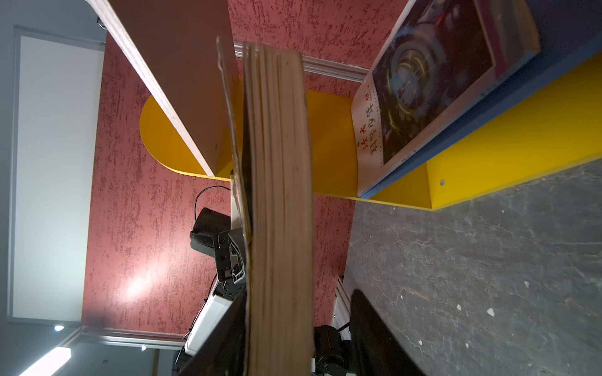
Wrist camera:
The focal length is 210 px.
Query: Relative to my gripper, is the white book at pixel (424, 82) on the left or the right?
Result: right
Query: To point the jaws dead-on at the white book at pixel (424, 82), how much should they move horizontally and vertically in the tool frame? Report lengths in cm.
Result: 14 cm right, then 8 cm up
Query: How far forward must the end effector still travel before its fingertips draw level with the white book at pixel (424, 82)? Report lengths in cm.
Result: 18 cm
